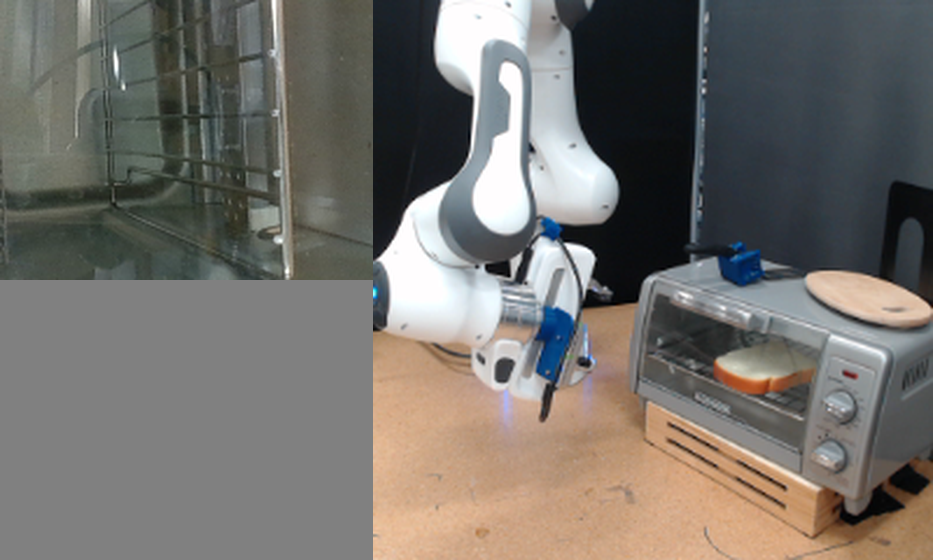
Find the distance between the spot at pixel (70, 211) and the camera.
approximately 393 mm
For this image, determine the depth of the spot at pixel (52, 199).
approximately 396 mm
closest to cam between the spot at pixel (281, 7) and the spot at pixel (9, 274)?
the spot at pixel (281, 7)
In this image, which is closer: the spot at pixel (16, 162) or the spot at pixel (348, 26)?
the spot at pixel (348, 26)
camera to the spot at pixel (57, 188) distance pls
approximately 396 mm
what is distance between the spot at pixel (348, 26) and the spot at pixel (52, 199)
approximately 234 mm
